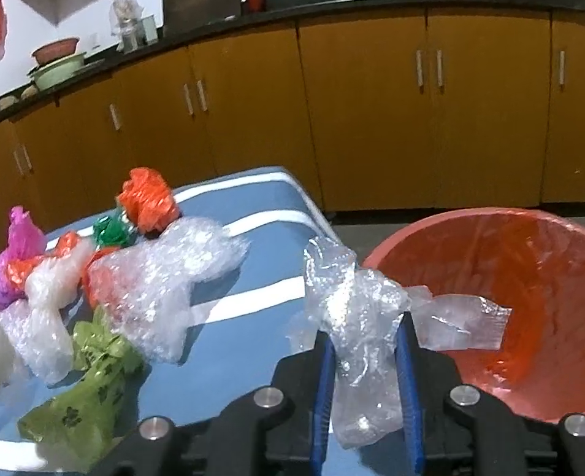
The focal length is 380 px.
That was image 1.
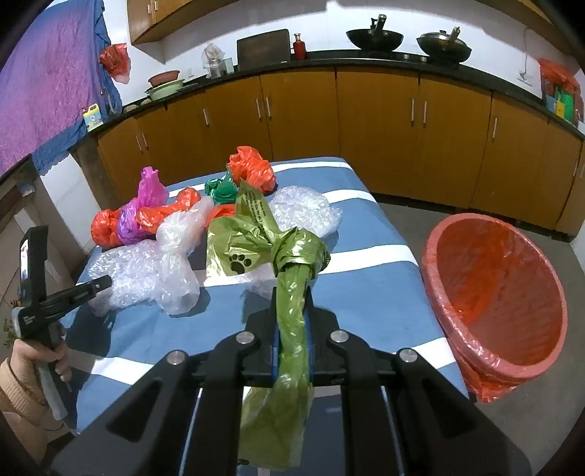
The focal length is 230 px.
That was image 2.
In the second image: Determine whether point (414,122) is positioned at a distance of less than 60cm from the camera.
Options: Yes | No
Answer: No
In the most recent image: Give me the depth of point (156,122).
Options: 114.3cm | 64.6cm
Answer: 114.3cm
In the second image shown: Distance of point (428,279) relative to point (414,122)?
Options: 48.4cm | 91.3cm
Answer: 91.3cm
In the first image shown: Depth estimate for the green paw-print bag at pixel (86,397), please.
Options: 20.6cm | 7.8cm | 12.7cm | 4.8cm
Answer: 20.6cm
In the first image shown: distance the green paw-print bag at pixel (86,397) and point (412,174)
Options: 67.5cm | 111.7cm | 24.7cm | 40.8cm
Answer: 111.7cm
